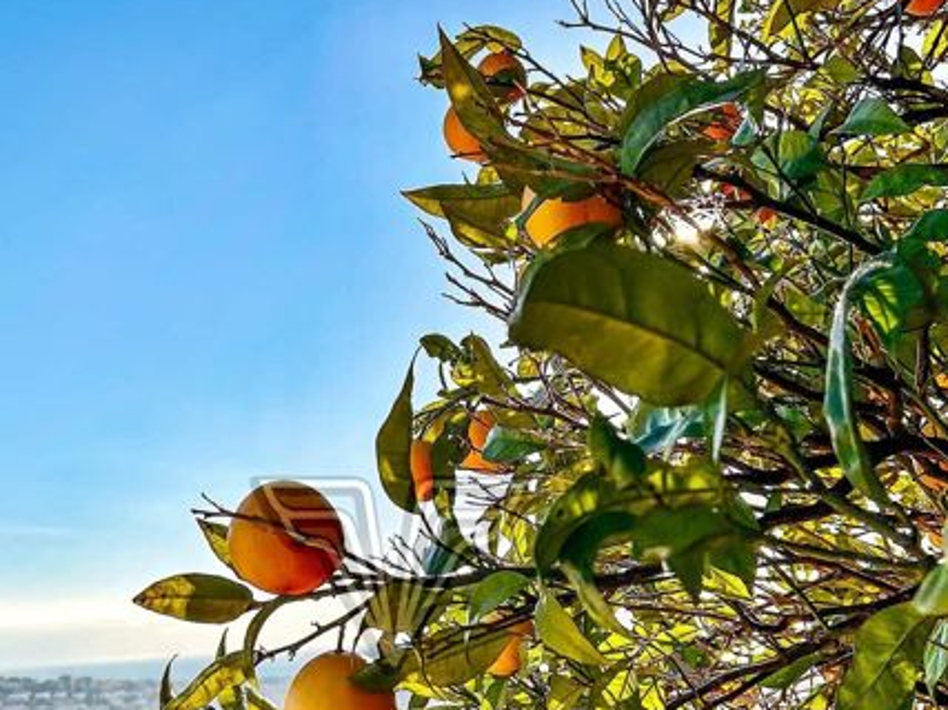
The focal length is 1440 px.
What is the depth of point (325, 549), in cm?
95.3
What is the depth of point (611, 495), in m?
0.600
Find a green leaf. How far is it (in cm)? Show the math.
Location: (629, 322)
Endpoints: (522, 282), (742, 360)
Size in the image = √((742 - 522)² + (360 - 282)²) = 233 px
True size ≈ 9.5 cm
Distance from the camera = focal length · true size / size in the image = 1440 · 9.5 / 233 = 58.7 cm
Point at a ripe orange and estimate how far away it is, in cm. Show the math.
Location: (285, 538)
Endpoints: (229, 538), (340, 540)
Size in the image = √((340 - 229)² + (540 - 538)²) = 111 px
True size ≈ 7.3 cm
Distance from the camera = focal length · true size / size in the image = 1440 · 7.3 / 111 = 94.7 cm
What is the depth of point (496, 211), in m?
0.940
